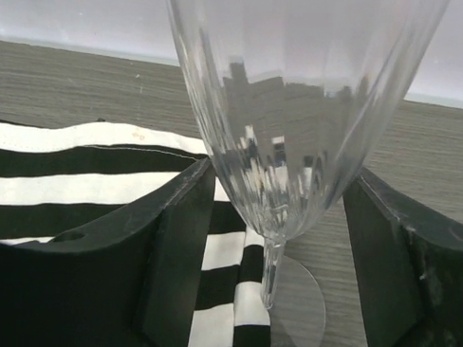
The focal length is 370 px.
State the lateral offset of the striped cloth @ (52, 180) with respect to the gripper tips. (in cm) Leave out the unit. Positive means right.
-12.9
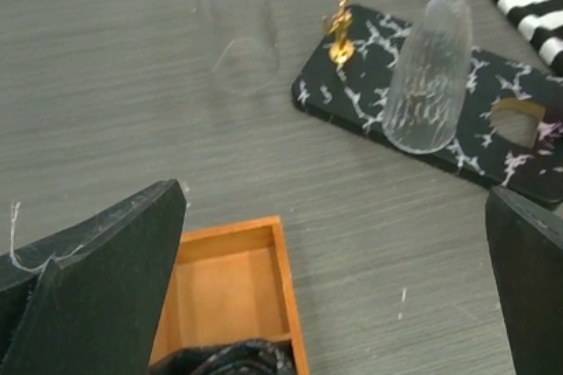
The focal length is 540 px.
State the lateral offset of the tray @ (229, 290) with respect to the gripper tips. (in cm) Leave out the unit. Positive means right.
-8.4
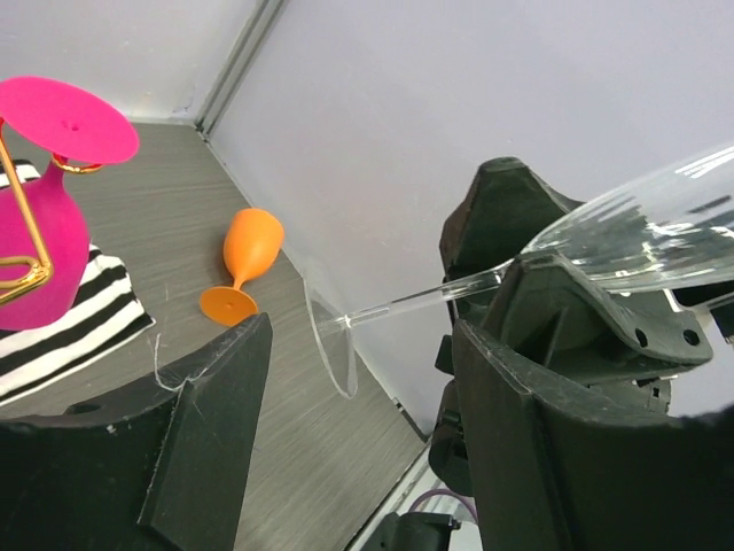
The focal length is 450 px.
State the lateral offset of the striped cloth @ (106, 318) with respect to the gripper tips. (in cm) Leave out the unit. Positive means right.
-28.8
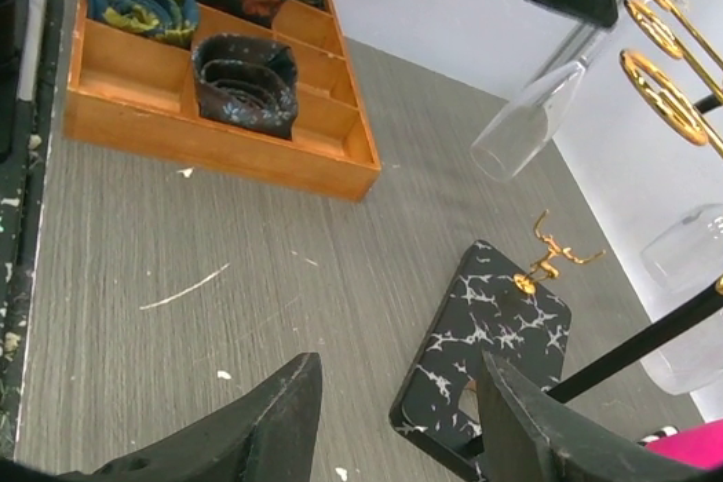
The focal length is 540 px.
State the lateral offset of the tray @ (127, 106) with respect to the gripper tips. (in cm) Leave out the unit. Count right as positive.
-20.5
